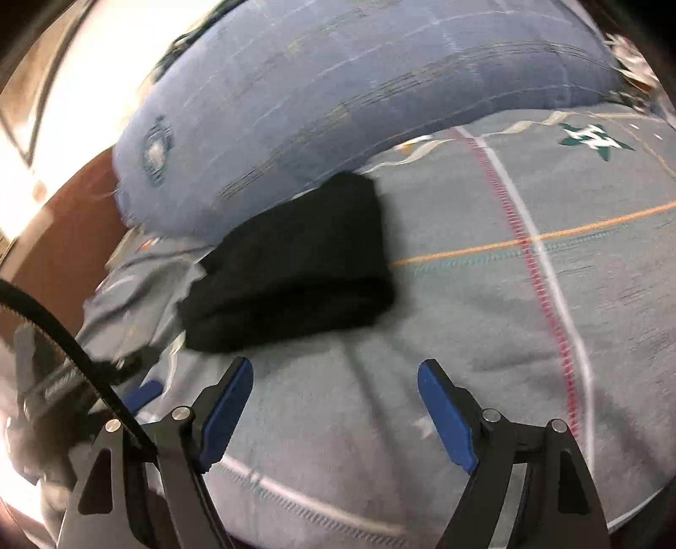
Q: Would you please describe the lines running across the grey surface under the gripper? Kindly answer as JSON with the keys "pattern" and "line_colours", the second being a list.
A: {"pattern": "crossing stripes", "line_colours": ["red", "white", "orange", "green"]}
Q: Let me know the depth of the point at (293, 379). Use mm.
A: 191 millimeters
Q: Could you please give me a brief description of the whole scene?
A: A two-fingered gripper with blue pads is held open over what looks like a bed. A dark folded item lies ahead of it, in front of a big blue pillow. Another gripper-like device is partly visible at the left, near a bright area.
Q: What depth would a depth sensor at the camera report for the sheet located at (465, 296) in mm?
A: 152 millimeters
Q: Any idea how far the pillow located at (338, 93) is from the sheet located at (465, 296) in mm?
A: 373 millimeters
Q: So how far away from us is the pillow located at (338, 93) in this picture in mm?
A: 330 millimeters
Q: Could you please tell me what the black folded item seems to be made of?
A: Soft fabric or cloth
